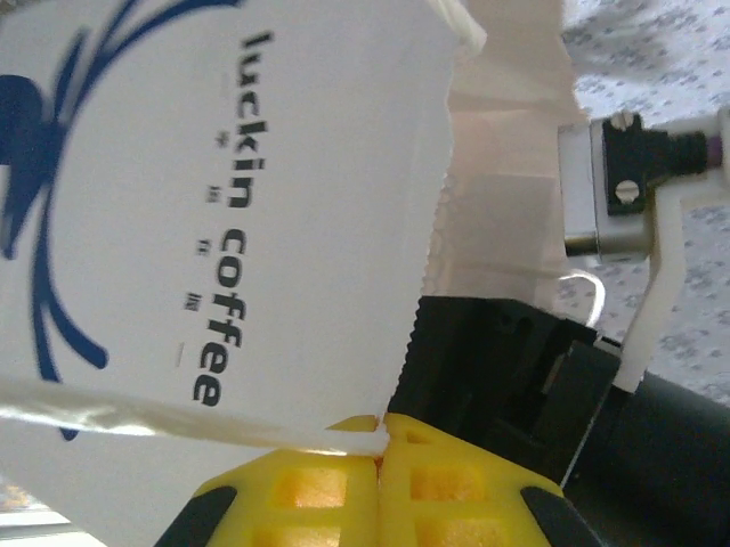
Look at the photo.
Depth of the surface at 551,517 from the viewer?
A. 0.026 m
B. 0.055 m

B. 0.055 m

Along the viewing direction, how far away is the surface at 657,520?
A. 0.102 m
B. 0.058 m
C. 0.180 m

A. 0.102 m

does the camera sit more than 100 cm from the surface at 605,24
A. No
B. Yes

A. No

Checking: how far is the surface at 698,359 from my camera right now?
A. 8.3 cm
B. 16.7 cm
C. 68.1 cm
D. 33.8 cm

C. 68.1 cm

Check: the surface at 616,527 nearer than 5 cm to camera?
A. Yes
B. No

B. No

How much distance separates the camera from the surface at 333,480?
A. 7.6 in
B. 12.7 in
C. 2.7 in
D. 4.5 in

C. 2.7 in

